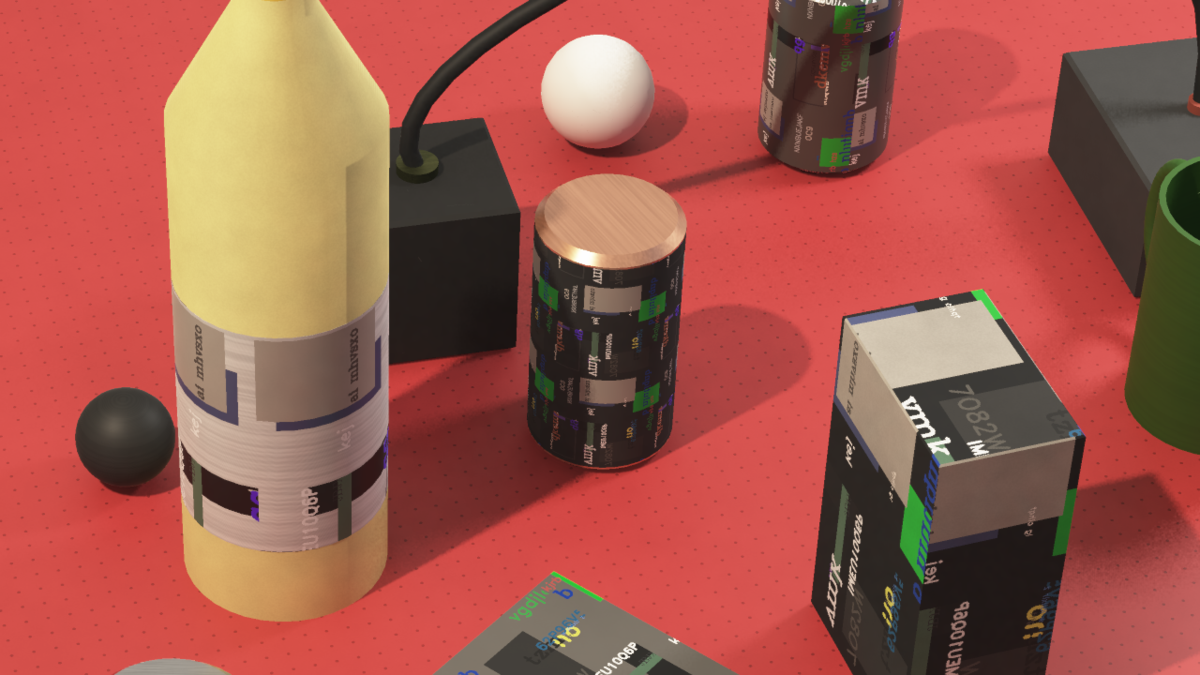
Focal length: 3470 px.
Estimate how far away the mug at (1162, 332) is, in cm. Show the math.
Actual size: about 12.7 cm
Edge pixels: (1162, 167), (1162, 441)
Size in pixels = 441 - 167 = 274 px
Depth = focal length * actual size / size in pixels = 3470 * 12.7 / 274 = 160.8 cm
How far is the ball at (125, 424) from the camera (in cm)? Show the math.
Actual size: about 4.3 cm
Edge pixels: (125, 387), (125, 487)
Size in pixels = 487 - 387 = 100 px
Depth = focal length * actual size / size in pixels = 3470 * 4.3 / 100 = 149.2 cm
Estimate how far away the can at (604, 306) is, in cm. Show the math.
Actual size: about 13.3 cm
Edge pixels: (593, 469), (614, 174)
Size in pixels = sqrt((614 - 593)^2 + (469 - 174)^2) = 296 px
Depth = focal length * actual size / size in pixels = 3470 * 13.3 / 296 = 155.9 cm
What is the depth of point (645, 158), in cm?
173.8
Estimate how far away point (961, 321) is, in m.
1.392
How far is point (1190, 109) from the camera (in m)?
1.677
